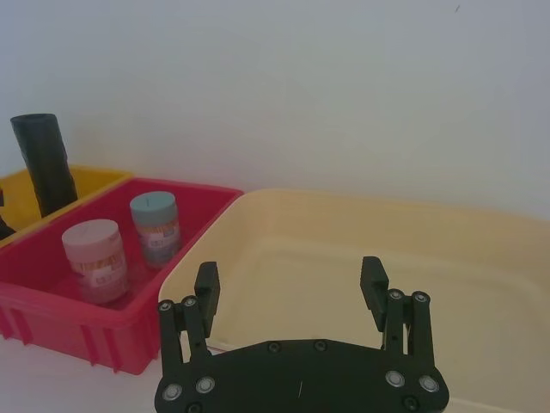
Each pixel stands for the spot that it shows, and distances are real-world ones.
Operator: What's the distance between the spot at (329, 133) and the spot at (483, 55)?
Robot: That's roughly 173 mm.
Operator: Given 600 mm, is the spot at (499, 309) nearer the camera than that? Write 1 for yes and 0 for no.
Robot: 1
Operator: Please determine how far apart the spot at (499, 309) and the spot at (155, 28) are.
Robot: My estimate is 497 mm.
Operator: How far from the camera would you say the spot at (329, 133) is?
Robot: 411 mm from the camera.
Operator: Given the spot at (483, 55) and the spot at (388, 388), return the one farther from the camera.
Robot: Looks like the spot at (483, 55).
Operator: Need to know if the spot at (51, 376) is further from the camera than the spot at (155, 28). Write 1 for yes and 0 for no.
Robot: 0
